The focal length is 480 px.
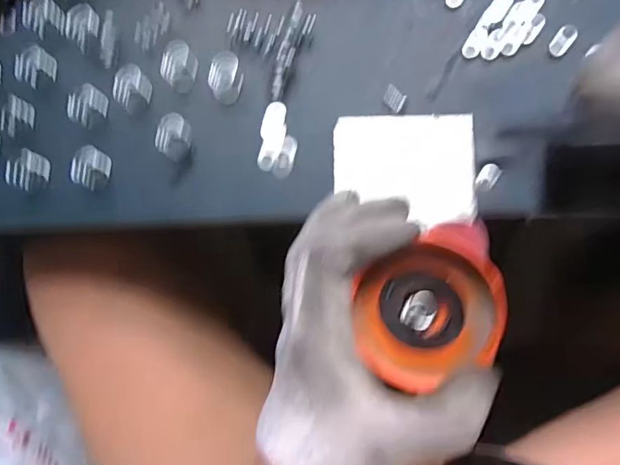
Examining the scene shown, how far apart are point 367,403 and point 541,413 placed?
11.93 inches

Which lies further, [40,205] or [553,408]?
[553,408]

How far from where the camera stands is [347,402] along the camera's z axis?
20.7 cm

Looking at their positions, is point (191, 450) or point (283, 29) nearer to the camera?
point (283, 29)

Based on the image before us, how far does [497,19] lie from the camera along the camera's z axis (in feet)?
0.917

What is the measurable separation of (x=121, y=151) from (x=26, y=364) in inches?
10.78

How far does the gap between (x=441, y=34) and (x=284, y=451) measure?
239 millimetres

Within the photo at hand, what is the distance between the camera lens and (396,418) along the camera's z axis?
20.0 centimetres

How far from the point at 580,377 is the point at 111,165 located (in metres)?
0.413

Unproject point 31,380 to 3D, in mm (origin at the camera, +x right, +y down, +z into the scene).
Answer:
(-253, 134, 425)

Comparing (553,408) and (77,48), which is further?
(553,408)

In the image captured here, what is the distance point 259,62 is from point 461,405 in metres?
0.208

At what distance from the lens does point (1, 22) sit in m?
0.300

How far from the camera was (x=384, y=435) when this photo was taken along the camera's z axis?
20.1 cm

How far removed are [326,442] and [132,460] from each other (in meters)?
0.214

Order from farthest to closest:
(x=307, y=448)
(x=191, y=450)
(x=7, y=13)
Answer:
(x=191, y=450) > (x=7, y=13) > (x=307, y=448)

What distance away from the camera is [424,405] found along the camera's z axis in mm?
198

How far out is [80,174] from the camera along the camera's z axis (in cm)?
27.3

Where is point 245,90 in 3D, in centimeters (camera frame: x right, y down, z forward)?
(-3.9, -8.6, 28.5)

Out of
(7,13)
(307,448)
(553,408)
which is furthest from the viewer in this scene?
(553,408)

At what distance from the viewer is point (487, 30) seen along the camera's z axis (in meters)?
0.279

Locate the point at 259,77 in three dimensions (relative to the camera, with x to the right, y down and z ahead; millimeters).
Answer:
(-30, -92, 281)

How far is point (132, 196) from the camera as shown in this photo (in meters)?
0.283
